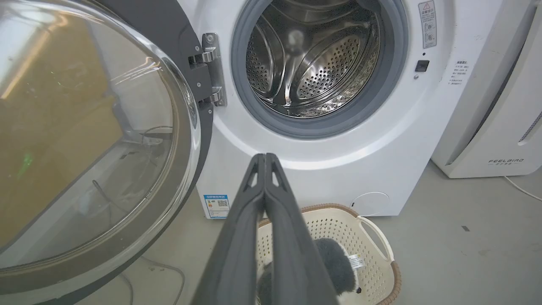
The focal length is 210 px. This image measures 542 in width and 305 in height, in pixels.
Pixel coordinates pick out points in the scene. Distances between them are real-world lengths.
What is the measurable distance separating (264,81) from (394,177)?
0.54 metres

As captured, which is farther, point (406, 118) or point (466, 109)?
point (466, 109)

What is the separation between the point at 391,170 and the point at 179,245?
2.084 feet

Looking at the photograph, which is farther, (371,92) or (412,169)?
(412,169)

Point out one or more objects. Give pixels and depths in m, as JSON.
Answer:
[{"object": "white washing machine", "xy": [321, 169], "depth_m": 0.520}, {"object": "cream laundry basket", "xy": [380, 237], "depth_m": 0.431}]

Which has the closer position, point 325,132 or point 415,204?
point 325,132

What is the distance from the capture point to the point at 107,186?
11.05 inches

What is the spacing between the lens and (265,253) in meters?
0.52

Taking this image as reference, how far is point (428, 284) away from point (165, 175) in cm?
66.9

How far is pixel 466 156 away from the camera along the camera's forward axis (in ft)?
2.31

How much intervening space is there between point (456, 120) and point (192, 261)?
3.309 feet

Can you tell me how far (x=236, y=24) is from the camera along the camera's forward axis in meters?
0.36

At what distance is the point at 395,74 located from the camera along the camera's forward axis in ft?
1.31

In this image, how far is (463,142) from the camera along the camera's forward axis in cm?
71.6

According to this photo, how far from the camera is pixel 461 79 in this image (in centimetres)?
38.4

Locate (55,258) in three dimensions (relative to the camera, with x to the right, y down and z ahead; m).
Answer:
(-0.261, 0.134, 0.237)

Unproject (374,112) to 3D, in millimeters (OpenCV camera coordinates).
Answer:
(236, -81, 454)

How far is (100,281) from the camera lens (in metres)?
0.23
